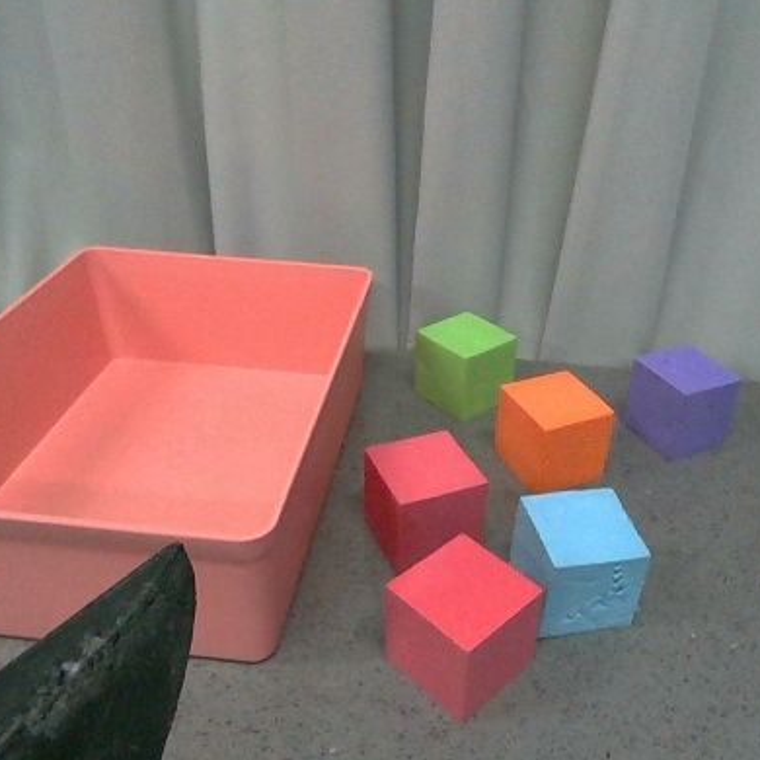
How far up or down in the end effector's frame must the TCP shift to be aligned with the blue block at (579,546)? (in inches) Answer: The TCP, moving up or down in gripper coordinates to center on the blue block at (579,546), needs to go 8.0 inches down.
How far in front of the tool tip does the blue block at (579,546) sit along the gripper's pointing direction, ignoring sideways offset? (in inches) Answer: Close to 10.5 inches.
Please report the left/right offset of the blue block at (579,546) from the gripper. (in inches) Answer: 2.7 inches to the right to line up with the blue block at (579,546).
